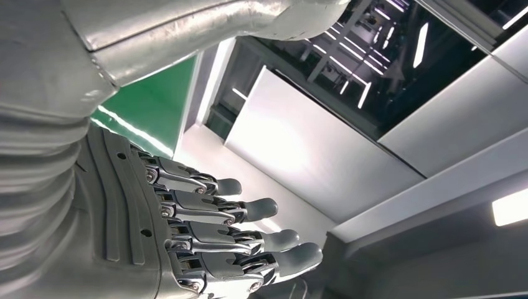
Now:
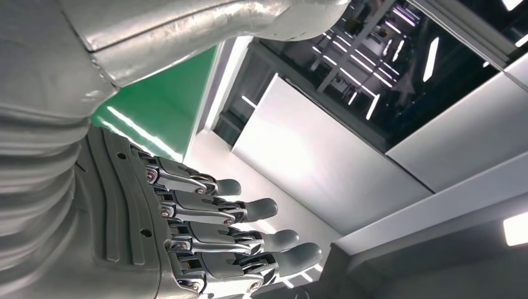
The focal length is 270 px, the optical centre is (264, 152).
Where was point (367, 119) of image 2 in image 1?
[359, 107]
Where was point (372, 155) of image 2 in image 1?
[364, 143]
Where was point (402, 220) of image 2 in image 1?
[396, 206]
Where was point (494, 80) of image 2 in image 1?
[482, 63]
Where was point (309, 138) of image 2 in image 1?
[302, 129]
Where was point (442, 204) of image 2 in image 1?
[434, 188]
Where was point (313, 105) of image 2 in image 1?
[304, 95]
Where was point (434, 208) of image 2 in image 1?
[426, 194]
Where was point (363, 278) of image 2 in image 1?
[360, 265]
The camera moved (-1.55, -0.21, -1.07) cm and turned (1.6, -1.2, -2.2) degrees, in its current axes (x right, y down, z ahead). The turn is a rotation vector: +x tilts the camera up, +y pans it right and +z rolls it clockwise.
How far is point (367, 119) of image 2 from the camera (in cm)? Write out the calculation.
In image 1: (359, 107)
Lens distortion: small
Corrected for the turn = (359, 107) rotated by (-1.6, 1.2, 2.2) degrees = (367, 118)
Parallax in y = 118 - 119 = -1 px, too small to triangulate
Depth by eye ≈ 320.6 cm
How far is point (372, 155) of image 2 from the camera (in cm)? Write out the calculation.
In image 1: (364, 143)
Lens distortion: small
Corrected for the turn = (364, 143) rotated by (-1.6, 1.2, 2.2) degrees = (371, 154)
Parallax in x = 371 - 372 = -1 px, too small to triangulate
Depth by eye ≈ 308.1 cm
